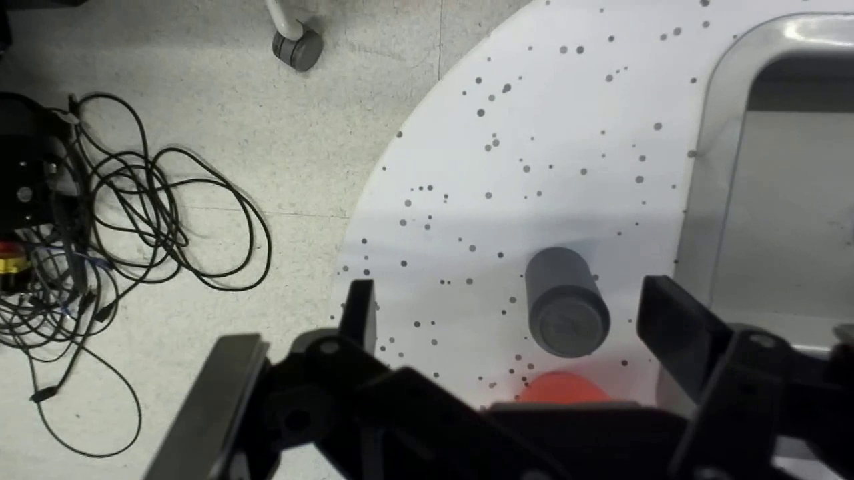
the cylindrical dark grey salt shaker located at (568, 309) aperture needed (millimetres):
25
